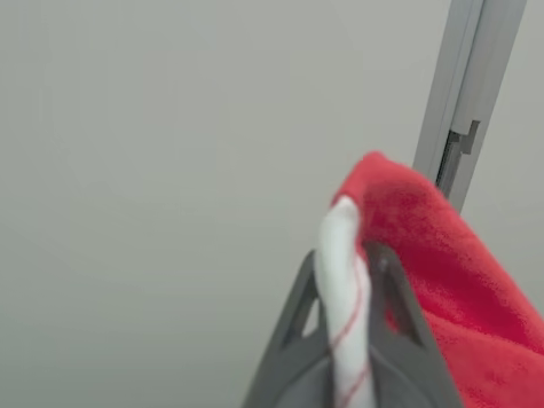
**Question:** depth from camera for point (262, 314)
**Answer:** The camera is separated from point (262, 314) by 57.7 centimetres.

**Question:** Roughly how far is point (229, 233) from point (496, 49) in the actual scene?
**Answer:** Going straight from point (229, 233) to point (496, 49) covers 29.3 centimetres.

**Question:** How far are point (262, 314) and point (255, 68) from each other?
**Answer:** The estimated distance from point (255, 68) to point (262, 314) is 24.8 centimetres.

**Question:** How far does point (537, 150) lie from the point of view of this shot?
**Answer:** The distance from the camera to point (537, 150) is 51.9 centimetres.

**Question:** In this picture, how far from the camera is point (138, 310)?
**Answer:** Relative to the camera, point (138, 310) sits at a depth of 56.4 centimetres.

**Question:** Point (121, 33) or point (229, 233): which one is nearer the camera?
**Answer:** Of point (121, 33) and point (229, 233), nearest the camera position is point (121, 33).

